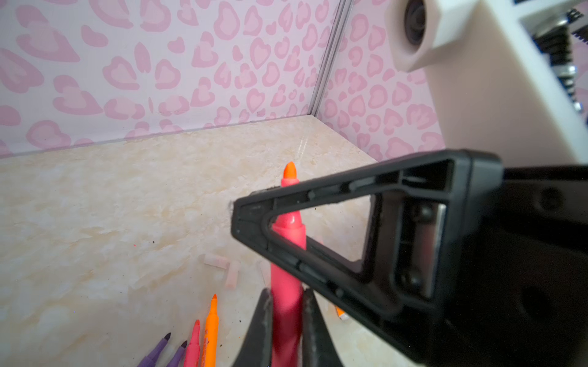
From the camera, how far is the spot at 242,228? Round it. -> About 9 cm.
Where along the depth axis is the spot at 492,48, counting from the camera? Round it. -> About 7 cm.
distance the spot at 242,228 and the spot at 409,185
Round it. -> About 6 cm.
